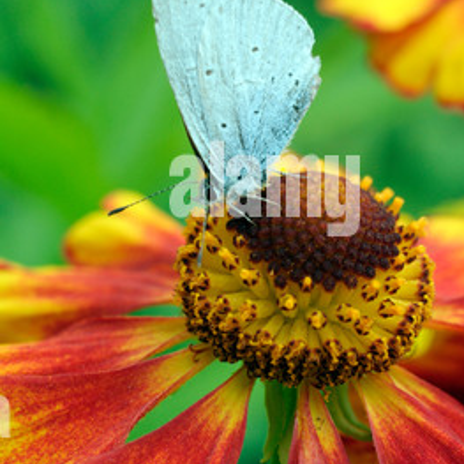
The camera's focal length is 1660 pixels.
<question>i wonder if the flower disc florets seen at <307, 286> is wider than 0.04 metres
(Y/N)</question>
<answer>N</answer>
